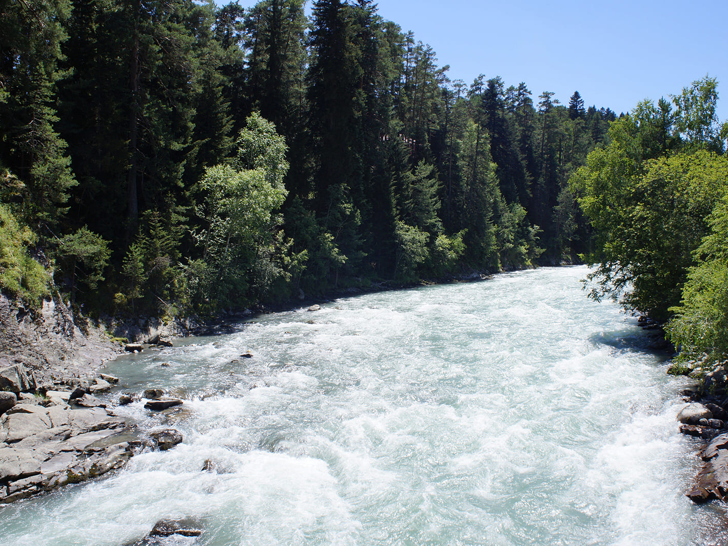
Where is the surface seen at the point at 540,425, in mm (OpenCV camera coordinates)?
(4959, 4251, 11791)

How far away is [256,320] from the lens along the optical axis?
80.8 feet

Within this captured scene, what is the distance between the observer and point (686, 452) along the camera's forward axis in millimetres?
10149

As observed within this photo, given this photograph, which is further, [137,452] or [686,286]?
[686,286]

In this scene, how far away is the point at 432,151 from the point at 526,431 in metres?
44.3

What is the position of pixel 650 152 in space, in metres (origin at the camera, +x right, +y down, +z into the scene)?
(16.29, -6.82, 23.67)

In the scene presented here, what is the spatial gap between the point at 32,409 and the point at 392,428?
9149 mm

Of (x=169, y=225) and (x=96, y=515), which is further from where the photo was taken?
(x=169, y=225)

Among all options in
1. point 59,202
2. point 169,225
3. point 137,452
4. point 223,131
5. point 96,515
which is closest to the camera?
point 96,515

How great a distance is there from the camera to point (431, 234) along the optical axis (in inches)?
1755

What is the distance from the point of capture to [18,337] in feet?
44.4

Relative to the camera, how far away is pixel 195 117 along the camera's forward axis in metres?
27.4

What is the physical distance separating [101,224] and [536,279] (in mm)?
38012

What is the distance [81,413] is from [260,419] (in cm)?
469

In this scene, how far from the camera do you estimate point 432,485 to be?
30.8ft

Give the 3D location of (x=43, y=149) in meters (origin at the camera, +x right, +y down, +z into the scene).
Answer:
(-11.94, -4.63, 16.56)

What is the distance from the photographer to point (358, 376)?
51.5ft

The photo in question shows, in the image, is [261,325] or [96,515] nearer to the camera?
[96,515]

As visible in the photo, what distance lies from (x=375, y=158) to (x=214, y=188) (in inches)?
752

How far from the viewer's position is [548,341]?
63.9 ft

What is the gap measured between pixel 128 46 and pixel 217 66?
28.2ft

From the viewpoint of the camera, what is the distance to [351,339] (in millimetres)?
20637

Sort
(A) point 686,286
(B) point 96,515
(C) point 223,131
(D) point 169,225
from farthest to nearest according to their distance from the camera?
(C) point 223,131
(D) point 169,225
(A) point 686,286
(B) point 96,515
